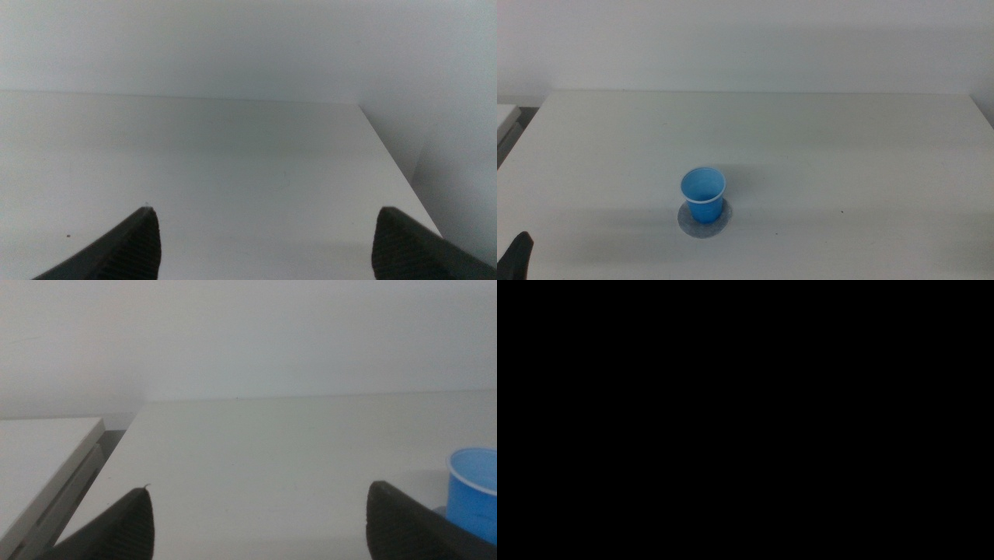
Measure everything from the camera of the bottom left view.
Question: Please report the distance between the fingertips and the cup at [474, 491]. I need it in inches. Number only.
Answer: 9.2

